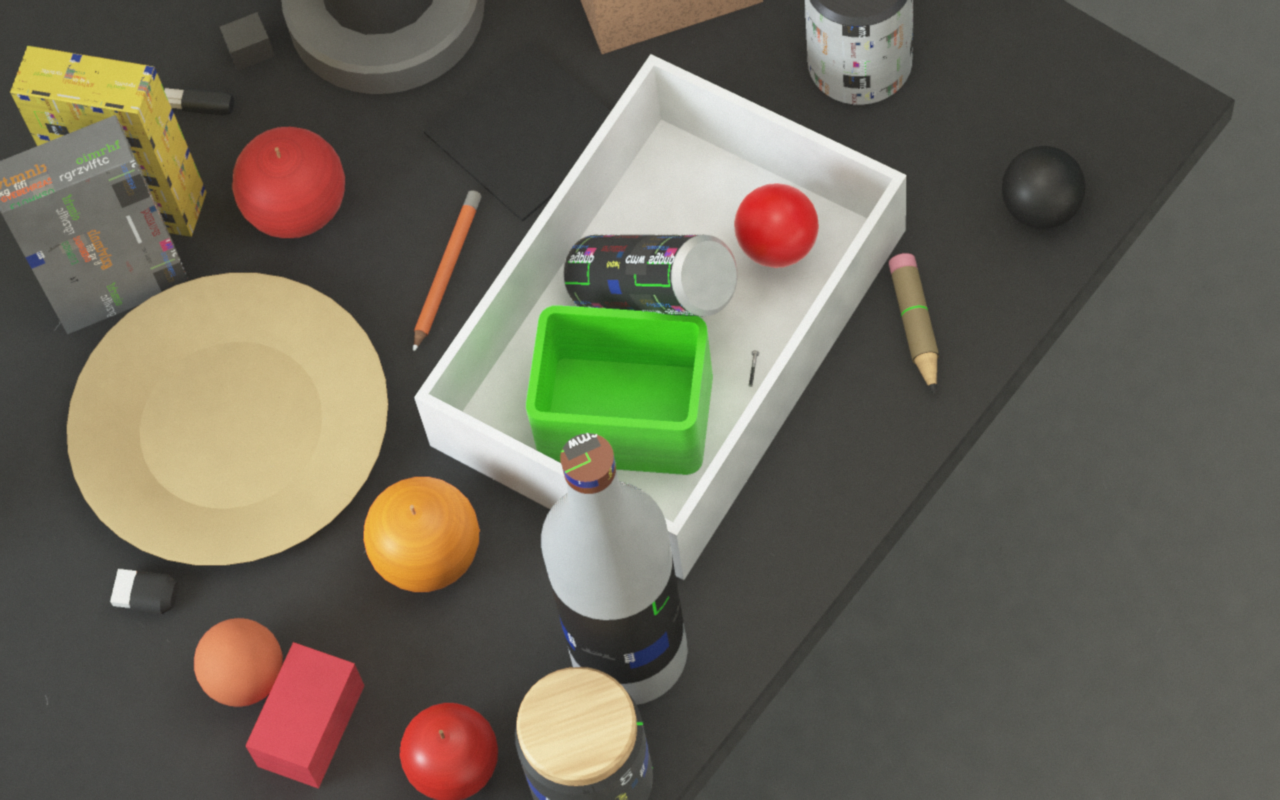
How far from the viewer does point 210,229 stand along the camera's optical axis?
6.868ft

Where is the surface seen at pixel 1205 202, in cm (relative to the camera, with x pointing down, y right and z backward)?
(-18.3, 52.4, -275.0)

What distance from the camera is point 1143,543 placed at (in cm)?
260.7

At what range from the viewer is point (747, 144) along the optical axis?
2059mm

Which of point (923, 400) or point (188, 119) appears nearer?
point (923, 400)

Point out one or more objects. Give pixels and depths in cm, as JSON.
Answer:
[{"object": "box", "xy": [88, 224], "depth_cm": 196.1}, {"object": "bottle", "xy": [614, 574], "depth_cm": 173.6}]

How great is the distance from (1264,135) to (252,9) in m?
1.06

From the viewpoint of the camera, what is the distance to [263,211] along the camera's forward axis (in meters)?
2.04

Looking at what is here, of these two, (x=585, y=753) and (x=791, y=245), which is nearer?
(x=585, y=753)

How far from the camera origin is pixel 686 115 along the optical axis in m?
2.07

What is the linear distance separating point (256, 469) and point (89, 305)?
169 mm

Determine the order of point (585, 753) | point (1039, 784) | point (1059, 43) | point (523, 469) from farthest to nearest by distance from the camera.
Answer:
point (1039, 784) > point (1059, 43) > point (523, 469) > point (585, 753)

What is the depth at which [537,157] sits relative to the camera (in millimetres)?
2094

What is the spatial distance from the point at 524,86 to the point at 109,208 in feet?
1.08

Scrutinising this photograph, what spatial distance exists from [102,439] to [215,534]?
110 millimetres

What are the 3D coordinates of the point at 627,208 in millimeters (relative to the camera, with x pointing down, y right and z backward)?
(-134, -9, -2072)

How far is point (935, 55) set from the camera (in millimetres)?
2111

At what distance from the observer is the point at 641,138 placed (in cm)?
208.2
